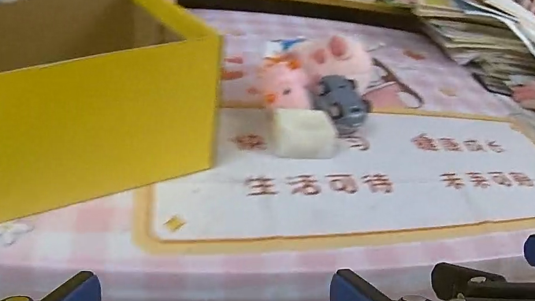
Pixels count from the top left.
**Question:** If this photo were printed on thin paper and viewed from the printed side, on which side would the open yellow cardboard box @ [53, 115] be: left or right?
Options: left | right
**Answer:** left

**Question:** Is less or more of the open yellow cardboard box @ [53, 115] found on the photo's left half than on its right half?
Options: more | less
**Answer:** more

